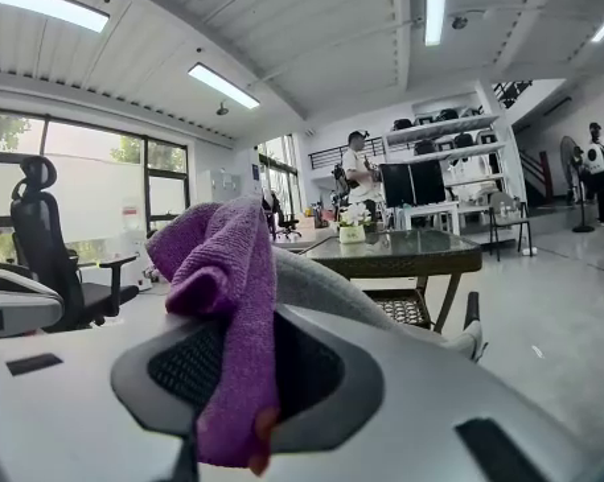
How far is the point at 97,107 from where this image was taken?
1.501m

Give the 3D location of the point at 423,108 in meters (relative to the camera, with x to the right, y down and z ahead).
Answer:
(4.578, -4.398, 5.910)

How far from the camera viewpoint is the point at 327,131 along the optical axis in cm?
603.9

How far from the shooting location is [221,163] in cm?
406.6

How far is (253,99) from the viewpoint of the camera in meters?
2.326

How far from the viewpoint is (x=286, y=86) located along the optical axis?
2648 millimetres

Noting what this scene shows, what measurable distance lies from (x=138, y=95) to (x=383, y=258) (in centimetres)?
365.6

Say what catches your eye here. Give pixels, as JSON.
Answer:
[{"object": "cloth", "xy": [222, 296]}]

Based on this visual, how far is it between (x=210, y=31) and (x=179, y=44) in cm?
44.3

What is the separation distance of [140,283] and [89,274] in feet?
2.421

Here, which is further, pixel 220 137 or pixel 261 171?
pixel 261 171

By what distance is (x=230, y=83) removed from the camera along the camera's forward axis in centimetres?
187.3

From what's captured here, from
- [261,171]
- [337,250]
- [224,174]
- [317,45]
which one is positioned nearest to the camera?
[337,250]

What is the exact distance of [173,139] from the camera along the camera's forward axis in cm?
305.2

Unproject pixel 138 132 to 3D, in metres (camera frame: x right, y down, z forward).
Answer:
(-2.845, -1.867, 2.430)

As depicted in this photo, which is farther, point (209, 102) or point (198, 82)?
point (209, 102)

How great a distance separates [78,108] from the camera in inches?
50.74

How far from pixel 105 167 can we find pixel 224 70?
8.171ft
